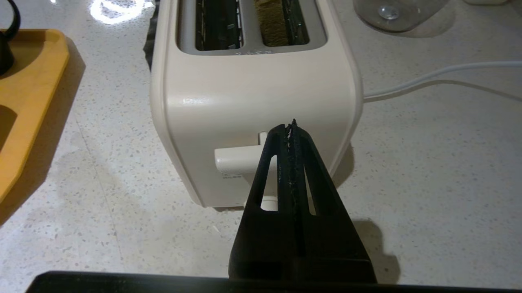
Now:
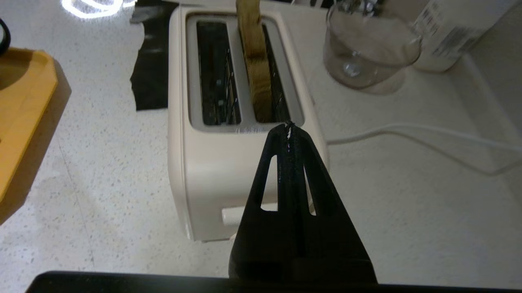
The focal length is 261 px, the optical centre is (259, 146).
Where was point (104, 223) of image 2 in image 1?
[125, 195]
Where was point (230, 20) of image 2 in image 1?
out of view
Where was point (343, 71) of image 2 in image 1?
[378, 15]
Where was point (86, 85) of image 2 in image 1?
[99, 59]
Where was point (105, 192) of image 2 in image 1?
[125, 164]
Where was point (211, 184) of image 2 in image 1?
[227, 114]
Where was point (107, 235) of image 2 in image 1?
[129, 207]
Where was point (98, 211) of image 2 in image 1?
[119, 183]
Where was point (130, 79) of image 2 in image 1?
[143, 48]
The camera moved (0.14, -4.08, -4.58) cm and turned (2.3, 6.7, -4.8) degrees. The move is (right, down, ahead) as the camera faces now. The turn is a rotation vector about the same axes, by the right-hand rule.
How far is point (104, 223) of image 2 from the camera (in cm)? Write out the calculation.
Match in image 1: (125, 195)
Lens distortion: small
Without the rotation = (125, 195) rotated by (-2.3, -6.7, 4.8) degrees = (78, 196)
Shift in y = 196 - 223 = -27 px
Pixels from centre = 196 - 146 = 50 px
Depth = (focal length * move down - pixels from centre * move ahead) / shift = (261 * (-4.08) - 50 * (-4.58)) / (-27) = (-1064.88 - (-229)) / (-27) = -835.88 / (-27) = 31.0 cm
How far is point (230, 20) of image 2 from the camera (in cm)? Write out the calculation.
Match in image 1: out of view, so can't triangulate
Estimated depth ≈ 26.9 cm
